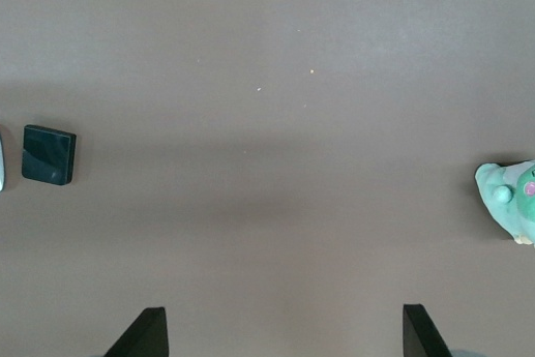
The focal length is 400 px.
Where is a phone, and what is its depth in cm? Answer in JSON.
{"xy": [50, 153], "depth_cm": 61.3}
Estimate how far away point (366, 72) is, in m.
0.58
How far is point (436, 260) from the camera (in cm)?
63.9
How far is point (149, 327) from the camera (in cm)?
13.5
